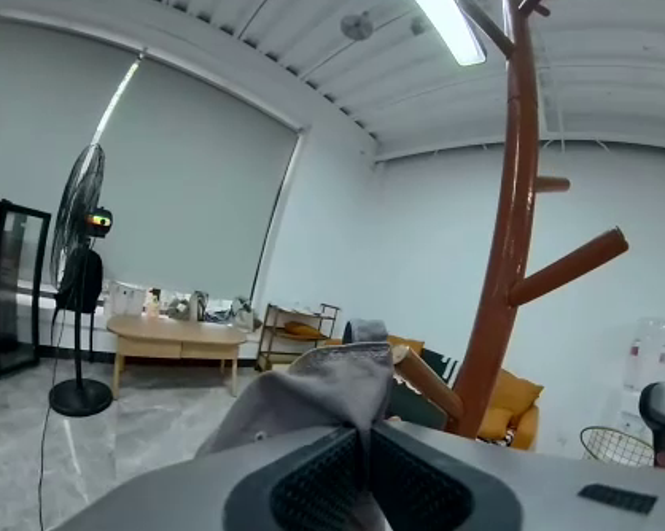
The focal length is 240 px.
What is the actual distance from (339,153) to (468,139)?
1378 mm

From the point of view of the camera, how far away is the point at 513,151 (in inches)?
7.26

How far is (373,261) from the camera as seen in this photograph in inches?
106.82

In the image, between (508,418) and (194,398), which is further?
(194,398)

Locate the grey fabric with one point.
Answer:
(312, 383)

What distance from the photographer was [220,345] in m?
1.561

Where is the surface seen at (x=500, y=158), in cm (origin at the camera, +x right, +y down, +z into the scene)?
(152.9, -107.6, 190.1)

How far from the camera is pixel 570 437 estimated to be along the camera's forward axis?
905mm

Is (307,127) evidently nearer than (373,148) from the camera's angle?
Yes

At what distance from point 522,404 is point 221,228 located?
2.800 meters

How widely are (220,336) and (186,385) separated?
484 mm

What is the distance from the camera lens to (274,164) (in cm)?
245.5

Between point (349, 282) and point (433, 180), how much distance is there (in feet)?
4.932

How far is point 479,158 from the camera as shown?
206.1 centimetres

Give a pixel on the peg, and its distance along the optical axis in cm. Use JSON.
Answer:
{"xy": [430, 390], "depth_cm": 15.0}

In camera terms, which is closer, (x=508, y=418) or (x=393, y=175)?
(x=508, y=418)

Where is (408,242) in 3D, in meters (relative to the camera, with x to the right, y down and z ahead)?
(0.781, -0.254, 2.439)

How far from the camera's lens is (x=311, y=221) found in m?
2.583

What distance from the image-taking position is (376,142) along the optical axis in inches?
115.97
